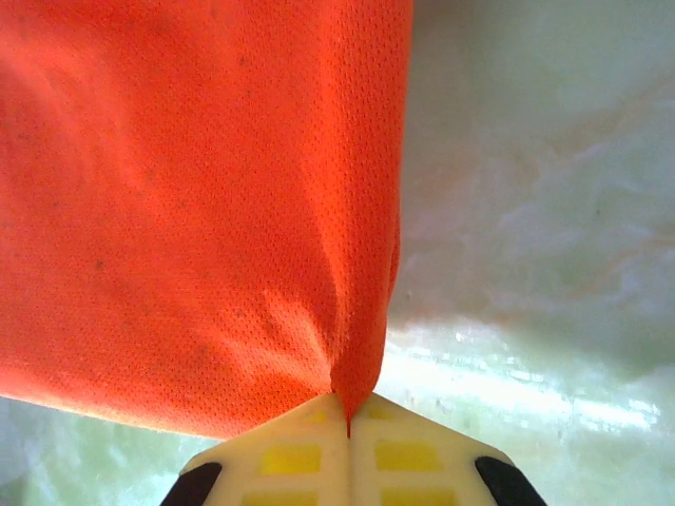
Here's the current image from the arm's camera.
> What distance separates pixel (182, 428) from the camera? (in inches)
5.2 in.
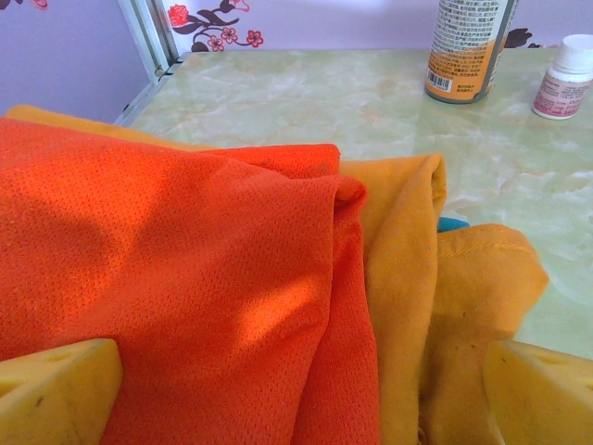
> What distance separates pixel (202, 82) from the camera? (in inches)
14.1 in.
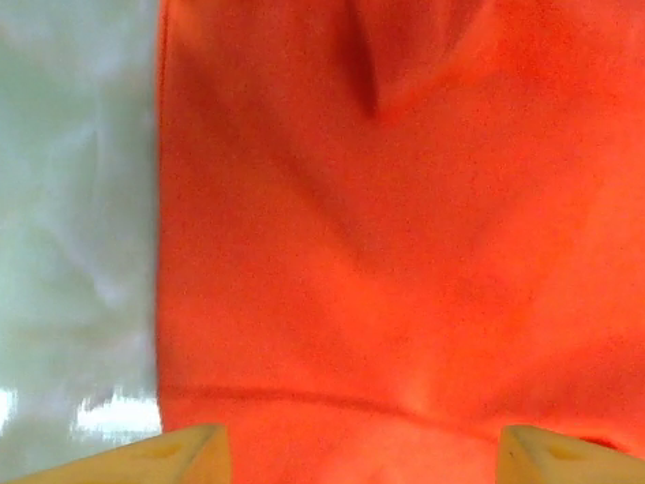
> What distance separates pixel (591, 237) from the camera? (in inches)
8.4 in.
